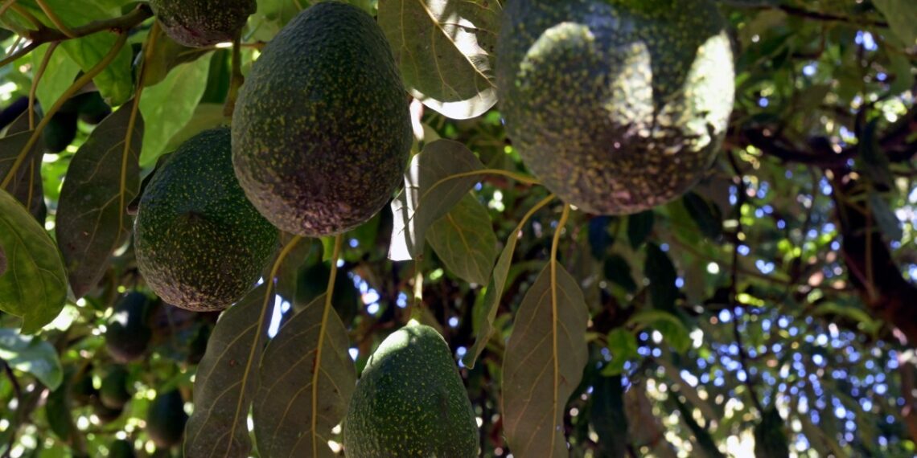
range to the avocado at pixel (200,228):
73.4 centimeters
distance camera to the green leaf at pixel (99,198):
86.1 centimeters
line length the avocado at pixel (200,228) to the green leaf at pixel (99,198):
15.3 centimeters
